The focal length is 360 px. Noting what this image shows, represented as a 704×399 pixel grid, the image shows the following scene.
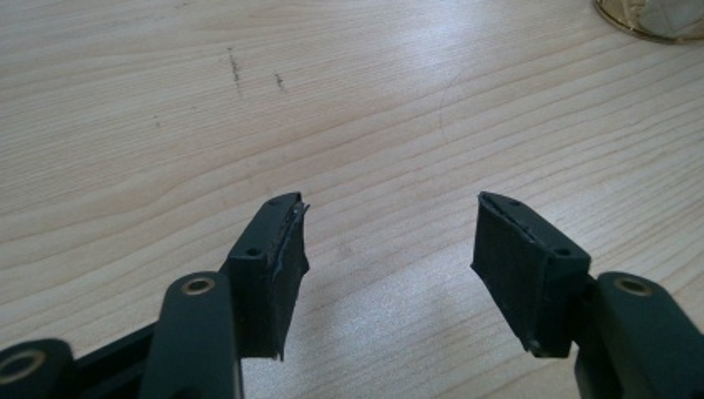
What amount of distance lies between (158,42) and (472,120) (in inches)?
7.13

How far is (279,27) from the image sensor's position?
210 millimetres

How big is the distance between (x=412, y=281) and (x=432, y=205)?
34 mm

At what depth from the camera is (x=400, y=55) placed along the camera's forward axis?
19.5cm

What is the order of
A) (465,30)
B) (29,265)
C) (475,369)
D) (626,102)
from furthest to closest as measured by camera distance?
1. (465,30)
2. (626,102)
3. (29,265)
4. (475,369)

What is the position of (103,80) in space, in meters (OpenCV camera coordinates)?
(-0.134, -0.064, 0.192)

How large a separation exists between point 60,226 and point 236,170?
0.07m

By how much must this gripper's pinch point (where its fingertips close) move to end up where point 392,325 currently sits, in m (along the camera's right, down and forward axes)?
(0.004, 0.036, 0.010)

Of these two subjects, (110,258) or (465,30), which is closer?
(110,258)

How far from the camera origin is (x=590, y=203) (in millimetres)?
145

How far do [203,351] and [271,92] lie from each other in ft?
0.50

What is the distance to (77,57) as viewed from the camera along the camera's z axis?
203 millimetres

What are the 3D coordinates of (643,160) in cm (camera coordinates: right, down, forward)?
(12.7, -1.7, 15.5)

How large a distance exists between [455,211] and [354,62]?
0.10m

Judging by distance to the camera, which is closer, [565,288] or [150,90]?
[565,288]

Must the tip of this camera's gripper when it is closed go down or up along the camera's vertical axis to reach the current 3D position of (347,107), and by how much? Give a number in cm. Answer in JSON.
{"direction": "up", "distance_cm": 5.3}

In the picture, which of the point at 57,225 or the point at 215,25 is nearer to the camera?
the point at 57,225

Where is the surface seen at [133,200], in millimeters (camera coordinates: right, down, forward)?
(-94, 0, 153)

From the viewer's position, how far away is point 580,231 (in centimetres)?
13.9

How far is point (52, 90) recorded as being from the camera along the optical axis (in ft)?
0.62

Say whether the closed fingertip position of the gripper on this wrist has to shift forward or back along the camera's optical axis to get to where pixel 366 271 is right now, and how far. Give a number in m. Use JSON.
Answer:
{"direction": "forward", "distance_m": 0.020}

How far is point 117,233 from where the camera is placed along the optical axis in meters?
0.15

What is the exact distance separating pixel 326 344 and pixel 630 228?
124 millimetres

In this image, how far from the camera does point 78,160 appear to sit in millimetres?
165

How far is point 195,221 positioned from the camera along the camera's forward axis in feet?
0.48

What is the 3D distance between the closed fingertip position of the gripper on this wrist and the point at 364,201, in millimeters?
37

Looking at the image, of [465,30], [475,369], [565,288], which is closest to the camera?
[565,288]
